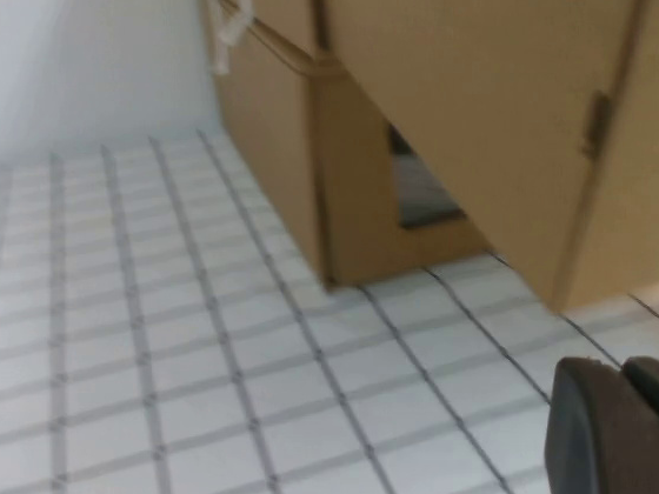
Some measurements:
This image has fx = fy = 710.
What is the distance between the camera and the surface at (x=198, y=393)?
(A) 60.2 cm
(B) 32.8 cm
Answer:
(B)
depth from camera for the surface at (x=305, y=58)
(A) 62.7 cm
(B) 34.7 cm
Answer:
(B)
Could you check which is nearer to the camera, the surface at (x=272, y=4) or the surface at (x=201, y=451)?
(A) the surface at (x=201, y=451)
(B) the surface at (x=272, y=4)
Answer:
(A)
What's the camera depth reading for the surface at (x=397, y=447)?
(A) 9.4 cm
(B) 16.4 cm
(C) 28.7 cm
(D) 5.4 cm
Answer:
(C)
